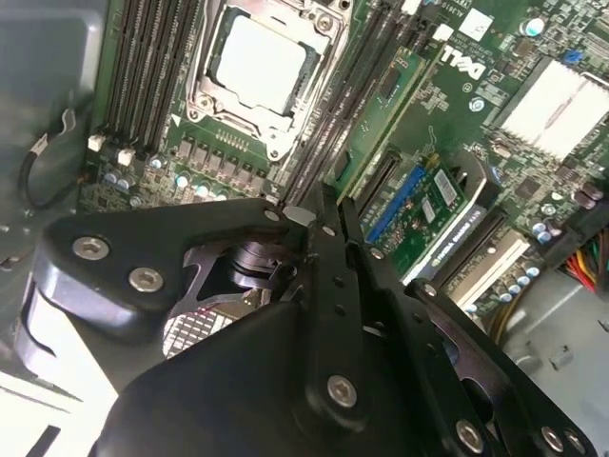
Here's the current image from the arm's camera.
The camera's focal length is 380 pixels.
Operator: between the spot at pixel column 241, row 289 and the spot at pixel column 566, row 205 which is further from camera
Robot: The spot at pixel column 566, row 205
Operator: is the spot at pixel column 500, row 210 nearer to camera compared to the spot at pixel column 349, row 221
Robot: No
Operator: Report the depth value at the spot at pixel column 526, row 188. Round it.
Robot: 24 centimeters
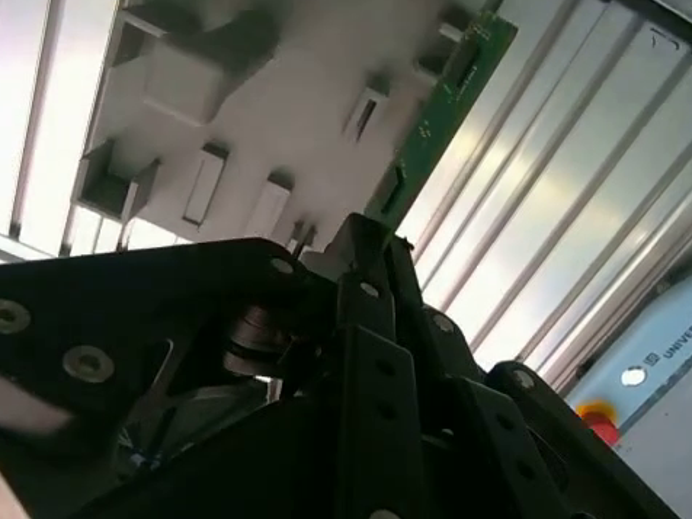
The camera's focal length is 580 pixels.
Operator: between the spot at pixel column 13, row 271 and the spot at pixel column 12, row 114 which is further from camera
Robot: The spot at pixel column 12, row 114
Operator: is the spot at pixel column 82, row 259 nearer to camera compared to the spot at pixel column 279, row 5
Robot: Yes
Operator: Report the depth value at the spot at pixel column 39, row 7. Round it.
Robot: 36 centimeters
